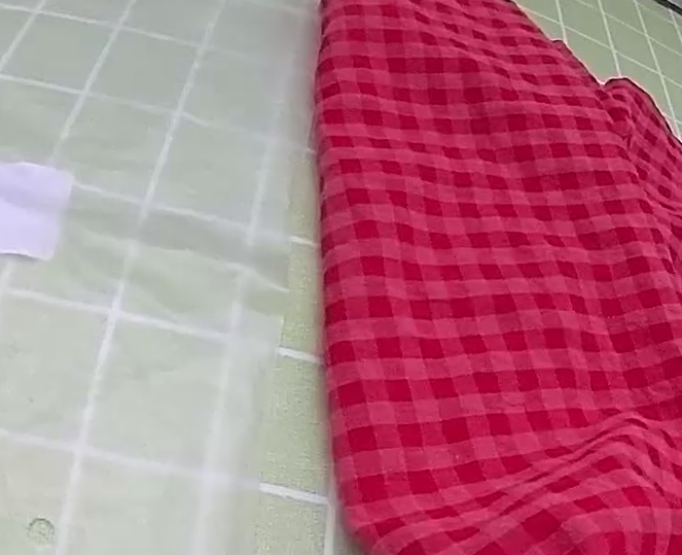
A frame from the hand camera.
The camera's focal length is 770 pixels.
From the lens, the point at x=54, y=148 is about 26.2 cm away.
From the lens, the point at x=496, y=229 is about 29.6 cm away.
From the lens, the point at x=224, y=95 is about 30.5 cm away.
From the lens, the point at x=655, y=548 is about 18.5 cm away.
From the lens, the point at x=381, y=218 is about 27.3 cm away.
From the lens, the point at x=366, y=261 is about 26.0 cm away.
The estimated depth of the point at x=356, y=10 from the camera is 33.2 cm.
